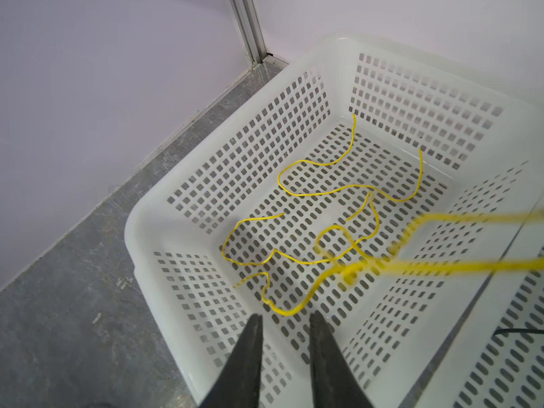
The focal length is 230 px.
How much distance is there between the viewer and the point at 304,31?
0.380 metres

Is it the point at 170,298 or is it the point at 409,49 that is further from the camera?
the point at 409,49

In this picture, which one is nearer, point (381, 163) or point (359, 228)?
point (359, 228)

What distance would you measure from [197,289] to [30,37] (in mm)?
368

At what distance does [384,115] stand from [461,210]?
15.0 cm

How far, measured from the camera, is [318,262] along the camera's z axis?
27.0 centimetres

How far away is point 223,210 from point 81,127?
0.942 feet

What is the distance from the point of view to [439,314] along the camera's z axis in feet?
0.468

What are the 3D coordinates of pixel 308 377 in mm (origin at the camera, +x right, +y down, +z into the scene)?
(37, 162, 231)

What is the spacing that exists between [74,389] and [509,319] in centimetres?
48.4

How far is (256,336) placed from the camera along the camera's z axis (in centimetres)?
7.9

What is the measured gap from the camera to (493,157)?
0.215 m

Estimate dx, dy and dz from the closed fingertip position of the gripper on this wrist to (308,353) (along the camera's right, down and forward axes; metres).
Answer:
(0.034, 0.098, 0.144)

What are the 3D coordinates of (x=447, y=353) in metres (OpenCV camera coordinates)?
(0.107, 0.084, 0.135)

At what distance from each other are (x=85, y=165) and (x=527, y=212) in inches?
22.88

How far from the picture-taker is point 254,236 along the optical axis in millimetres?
309

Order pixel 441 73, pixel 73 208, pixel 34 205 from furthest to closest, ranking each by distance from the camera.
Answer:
pixel 73 208 > pixel 34 205 > pixel 441 73

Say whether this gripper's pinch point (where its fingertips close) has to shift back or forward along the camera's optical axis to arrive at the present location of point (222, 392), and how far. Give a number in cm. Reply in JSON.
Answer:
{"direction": "back", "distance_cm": 3.7}

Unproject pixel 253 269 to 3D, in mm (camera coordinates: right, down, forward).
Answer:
(-22, 76, 291)

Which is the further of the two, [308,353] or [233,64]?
[233,64]

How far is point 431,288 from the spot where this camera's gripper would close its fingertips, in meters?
0.136

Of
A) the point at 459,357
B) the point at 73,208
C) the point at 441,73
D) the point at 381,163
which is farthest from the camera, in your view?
the point at 73,208

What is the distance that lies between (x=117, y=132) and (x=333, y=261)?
427mm

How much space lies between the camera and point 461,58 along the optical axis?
0.761ft

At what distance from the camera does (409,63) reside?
0.240m

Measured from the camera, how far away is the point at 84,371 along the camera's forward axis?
0.308m

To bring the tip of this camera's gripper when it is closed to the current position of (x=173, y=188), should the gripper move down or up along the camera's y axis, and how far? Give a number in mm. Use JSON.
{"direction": "up", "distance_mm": 64}
